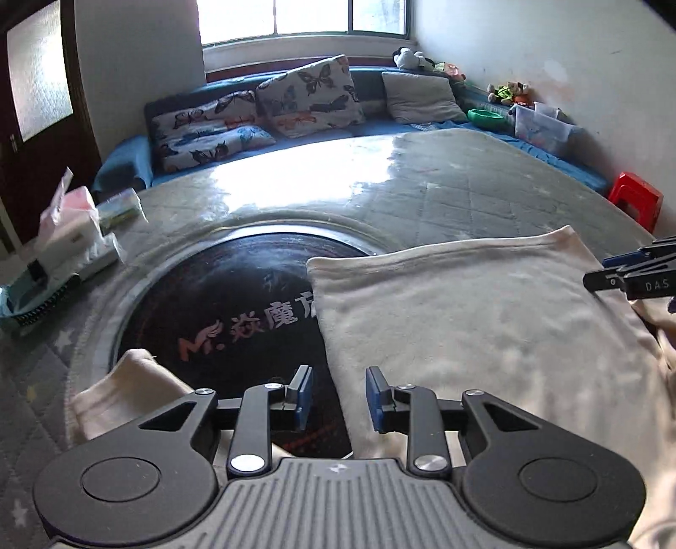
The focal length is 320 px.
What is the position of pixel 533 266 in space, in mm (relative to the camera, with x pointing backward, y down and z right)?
(-258, -29, 185)

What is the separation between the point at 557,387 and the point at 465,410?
0.130 metres

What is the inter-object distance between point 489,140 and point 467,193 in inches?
13.20

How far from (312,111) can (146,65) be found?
3.668ft

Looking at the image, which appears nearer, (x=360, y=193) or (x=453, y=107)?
(x=360, y=193)

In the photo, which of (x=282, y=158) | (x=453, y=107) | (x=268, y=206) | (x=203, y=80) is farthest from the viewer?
(x=453, y=107)

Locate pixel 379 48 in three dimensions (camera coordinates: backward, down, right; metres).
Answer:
(-2.252, -2.335, 0.369)

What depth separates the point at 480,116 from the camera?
175.7cm

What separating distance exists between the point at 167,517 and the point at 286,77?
2.023m

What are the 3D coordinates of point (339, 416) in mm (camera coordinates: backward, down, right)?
(-172, 68, 0)

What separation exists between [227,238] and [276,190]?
0.354 ft

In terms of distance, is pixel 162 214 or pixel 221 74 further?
pixel 221 74

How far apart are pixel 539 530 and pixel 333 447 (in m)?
0.136

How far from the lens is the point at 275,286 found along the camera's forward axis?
0.250 meters

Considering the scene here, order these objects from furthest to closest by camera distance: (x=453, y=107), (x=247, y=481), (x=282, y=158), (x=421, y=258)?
1. (x=453, y=107)
2. (x=282, y=158)
3. (x=421, y=258)
4. (x=247, y=481)

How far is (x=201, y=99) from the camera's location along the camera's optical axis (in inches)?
56.90

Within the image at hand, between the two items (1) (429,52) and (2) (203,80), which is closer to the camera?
(2) (203,80)

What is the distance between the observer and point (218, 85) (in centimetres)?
145.3

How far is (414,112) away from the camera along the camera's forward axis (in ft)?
6.084

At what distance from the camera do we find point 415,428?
0.248ft

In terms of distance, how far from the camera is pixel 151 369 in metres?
0.181

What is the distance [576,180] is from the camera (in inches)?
17.72

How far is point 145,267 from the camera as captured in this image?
0.272 meters
